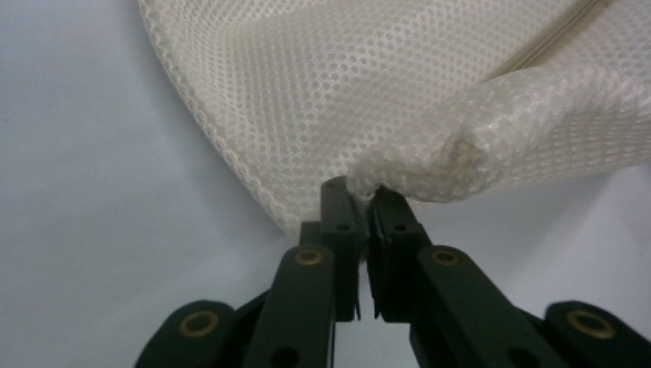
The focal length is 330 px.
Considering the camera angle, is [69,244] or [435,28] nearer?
[69,244]

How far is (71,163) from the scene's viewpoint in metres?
0.115

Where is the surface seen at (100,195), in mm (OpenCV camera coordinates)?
(-78, 4, 115)

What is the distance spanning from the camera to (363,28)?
0.151 meters

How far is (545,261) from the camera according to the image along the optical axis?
0.709 feet

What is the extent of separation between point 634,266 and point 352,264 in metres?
0.310

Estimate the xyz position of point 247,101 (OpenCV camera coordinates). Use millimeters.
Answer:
(-32, -33, 135)

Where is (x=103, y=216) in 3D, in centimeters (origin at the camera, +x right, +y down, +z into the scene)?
(-7.6, 1.1, 11.4)

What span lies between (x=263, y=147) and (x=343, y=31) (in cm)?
6.7

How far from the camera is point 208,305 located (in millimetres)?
61

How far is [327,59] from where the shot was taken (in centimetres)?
14.0

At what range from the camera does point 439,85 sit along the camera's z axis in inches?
6.41

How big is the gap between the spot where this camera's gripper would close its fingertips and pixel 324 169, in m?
0.023

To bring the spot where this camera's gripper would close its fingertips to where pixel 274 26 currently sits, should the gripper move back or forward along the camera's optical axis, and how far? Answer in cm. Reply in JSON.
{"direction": "forward", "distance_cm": 4.3}

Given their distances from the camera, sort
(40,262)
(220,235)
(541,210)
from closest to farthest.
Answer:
(40,262)
(220,235)
(541,210)

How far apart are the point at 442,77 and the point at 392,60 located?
1.21 inches

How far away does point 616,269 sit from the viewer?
0.252m

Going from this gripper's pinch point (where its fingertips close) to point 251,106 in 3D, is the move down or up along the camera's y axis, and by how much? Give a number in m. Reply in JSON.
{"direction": "up", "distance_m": 0.039}

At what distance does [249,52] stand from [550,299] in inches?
8.85

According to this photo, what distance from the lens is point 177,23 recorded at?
129 millimetres

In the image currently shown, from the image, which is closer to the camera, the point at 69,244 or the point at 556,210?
the point at 69,244

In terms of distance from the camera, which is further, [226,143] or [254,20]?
[254,20]

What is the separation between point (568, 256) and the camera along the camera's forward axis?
230 millimetres

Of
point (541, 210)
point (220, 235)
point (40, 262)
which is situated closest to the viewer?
point (40, 262)

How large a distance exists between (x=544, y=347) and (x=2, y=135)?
0.156 meters

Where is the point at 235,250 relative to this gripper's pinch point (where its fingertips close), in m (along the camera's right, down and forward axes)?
(-0.045, 0.018, 0.016)
